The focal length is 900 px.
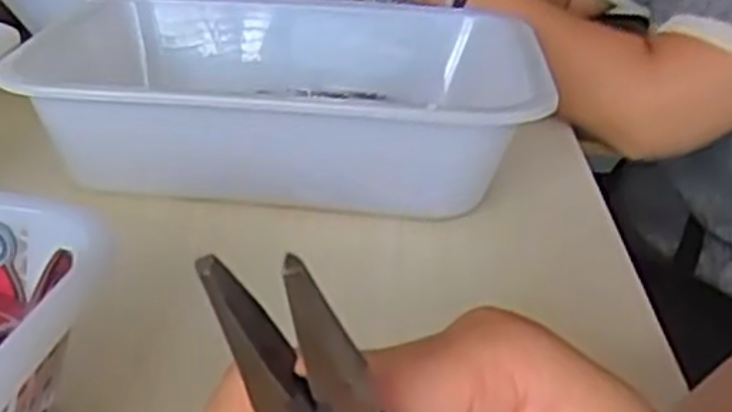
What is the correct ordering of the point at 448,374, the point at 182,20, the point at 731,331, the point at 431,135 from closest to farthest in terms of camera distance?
1. the point at 448,374
2. the point at 431,135
3. the point at 182,20
4. the point at 731,331

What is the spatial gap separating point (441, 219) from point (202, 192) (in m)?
0.146

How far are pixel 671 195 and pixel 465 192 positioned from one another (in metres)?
0.418

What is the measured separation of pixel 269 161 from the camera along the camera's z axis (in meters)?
0.527

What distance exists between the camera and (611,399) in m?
0.179

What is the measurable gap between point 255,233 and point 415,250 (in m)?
0.095

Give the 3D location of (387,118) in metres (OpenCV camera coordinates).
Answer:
(0.010, -0.047, 0.495)

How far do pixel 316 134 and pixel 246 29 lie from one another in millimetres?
209

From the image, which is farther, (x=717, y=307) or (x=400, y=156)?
(x=717, y=307)

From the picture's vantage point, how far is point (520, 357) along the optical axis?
0.576ft

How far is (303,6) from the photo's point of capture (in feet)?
2.289

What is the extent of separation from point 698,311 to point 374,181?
453mm

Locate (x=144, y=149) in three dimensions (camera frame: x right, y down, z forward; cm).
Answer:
(-13.2, -3.3, 52.5)

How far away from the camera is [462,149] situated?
20.49 inches

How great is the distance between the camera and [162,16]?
0.683 meters

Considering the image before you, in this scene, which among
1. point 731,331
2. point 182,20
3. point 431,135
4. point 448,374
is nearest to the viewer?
point 448,374

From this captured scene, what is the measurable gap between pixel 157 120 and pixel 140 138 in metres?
0.022

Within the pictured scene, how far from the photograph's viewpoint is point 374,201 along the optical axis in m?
0.548

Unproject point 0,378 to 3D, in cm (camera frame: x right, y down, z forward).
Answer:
(-10.7, 5.1, 25.3)

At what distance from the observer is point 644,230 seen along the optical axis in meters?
0.915

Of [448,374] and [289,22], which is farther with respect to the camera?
[289,22]

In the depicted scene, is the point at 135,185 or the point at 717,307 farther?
the point at 717,307

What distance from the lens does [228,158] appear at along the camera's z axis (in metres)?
0.526
